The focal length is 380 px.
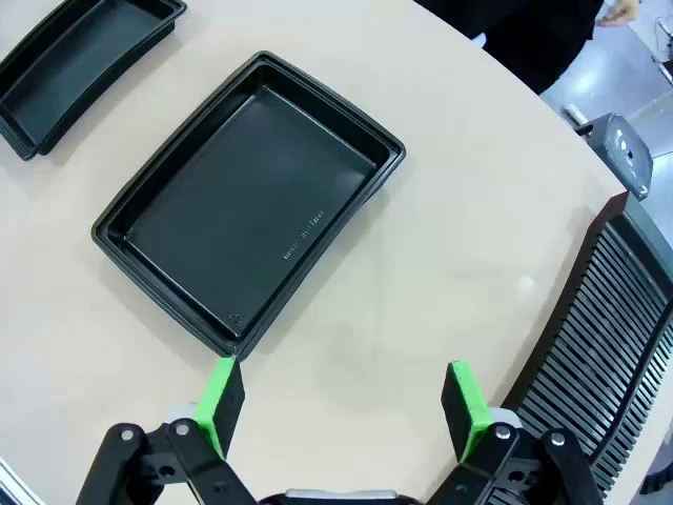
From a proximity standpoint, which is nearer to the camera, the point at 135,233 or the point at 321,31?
the point at 135,233

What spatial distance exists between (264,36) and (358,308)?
0.820 feet

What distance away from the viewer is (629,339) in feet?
0.91

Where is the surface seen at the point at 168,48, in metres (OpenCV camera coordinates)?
(-0.150, -0.192, 0.275)

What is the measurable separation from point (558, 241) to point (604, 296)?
0.221ft

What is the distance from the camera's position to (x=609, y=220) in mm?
287

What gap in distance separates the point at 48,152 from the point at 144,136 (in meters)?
0.09

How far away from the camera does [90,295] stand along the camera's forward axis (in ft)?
0.78

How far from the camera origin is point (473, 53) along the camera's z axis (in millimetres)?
325

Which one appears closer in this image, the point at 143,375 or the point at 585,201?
the point at 143,375

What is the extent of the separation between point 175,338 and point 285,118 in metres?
0.18

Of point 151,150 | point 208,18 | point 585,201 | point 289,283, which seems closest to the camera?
point 289,283

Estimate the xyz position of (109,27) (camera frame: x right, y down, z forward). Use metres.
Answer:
(-0.222, -0.231, 0.269)

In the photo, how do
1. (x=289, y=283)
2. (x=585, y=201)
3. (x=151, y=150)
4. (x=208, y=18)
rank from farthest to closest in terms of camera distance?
1. (x=585, y=201)
2. (x=208, y=18)
3. (x=151, y=150)
4. (x=289, y=283)

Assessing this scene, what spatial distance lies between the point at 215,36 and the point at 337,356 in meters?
0.29

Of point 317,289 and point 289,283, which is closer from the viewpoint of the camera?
point 289,283

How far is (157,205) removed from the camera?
25.3cm

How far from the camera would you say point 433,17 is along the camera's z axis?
1.067ft

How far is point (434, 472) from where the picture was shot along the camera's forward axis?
10.09 inches

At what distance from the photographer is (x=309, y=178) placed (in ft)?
0.90

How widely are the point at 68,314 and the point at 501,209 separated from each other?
1.178 ft

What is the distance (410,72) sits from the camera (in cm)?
30.6

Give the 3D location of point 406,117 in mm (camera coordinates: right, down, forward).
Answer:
(59, -123, 297)
